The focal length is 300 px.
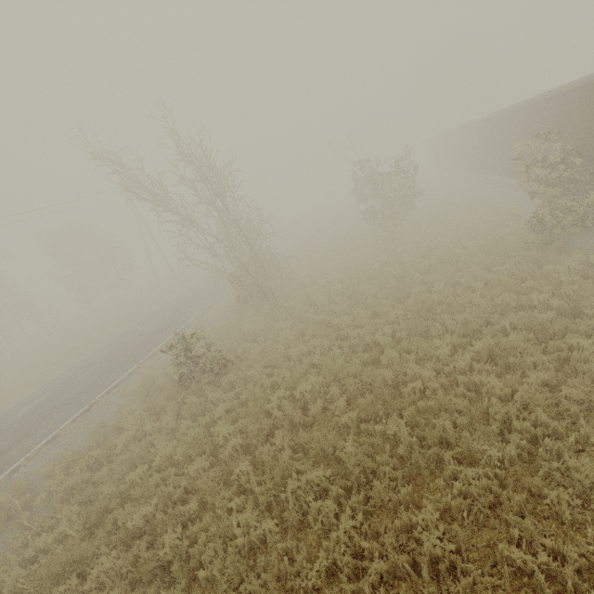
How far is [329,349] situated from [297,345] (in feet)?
4.61

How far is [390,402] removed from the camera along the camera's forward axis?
23.1ft

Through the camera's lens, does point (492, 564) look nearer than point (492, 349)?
Yes

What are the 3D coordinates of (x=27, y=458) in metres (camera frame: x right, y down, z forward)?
(-9.59, 5.73, 10.56)

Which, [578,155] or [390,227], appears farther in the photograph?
[390,227]

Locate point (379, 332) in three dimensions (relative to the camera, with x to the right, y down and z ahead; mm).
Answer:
(2761, 1201, 9984)

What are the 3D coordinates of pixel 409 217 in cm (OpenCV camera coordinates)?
(960, -675, 2528)

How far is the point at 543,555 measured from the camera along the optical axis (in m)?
3.90

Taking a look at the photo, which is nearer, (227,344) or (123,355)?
(227,344)

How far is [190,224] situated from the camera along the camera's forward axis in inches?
584

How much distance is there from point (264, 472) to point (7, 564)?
6.28 metres

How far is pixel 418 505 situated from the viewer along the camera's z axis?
205 inches

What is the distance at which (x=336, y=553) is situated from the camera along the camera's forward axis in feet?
15.3

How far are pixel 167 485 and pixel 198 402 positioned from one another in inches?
124

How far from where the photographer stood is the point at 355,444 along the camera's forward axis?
21.1ft

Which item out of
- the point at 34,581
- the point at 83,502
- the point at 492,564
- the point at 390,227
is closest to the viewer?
the point at 492,564

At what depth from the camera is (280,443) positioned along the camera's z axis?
7.31 m

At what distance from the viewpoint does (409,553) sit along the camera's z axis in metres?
4.63

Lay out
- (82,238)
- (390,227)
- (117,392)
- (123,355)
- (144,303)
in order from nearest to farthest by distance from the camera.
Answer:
(117,392) → (123,355) → (390,227) → (144,303) → (82,238)

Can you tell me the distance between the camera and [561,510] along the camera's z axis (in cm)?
435

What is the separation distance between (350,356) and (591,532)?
6321 millimetres

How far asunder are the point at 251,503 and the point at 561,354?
7519 mm

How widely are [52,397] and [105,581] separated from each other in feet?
41.5
